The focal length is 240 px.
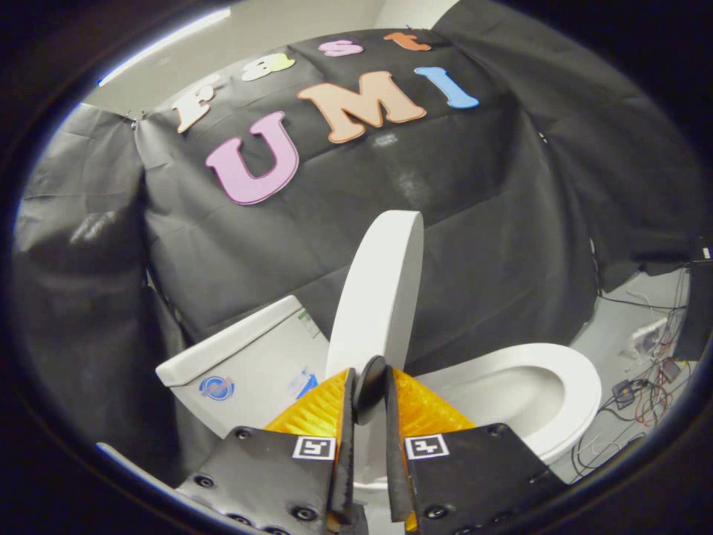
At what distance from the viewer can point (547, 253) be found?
60.8 centimetres

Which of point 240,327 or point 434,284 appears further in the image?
point 434,284

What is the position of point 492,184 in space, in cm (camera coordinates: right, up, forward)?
(40.0, 29.2, 61.1)

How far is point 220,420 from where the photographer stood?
189mm

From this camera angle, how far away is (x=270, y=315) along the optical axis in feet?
1.192

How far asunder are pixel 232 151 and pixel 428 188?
0.621 m

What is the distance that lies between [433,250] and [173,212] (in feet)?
2.795

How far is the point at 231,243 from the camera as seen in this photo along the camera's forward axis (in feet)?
2.144

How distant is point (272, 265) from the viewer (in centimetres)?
65.6

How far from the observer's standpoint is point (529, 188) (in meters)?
0.603

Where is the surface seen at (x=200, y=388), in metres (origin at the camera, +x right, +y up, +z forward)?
(-0.179, -0.150, 0.197)

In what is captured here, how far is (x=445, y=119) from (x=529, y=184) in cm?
36.1

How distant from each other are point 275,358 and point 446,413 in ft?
0.965

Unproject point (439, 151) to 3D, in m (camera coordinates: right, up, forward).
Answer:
(0.231, 0.390, 0.600)

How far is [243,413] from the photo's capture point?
217mm

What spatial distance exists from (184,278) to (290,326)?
0.520m

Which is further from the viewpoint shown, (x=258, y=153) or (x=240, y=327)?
(x=258, y=153)

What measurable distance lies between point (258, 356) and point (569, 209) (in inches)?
39.80

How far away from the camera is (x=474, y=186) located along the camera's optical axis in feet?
2.010

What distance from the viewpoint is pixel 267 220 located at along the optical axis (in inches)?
25.54
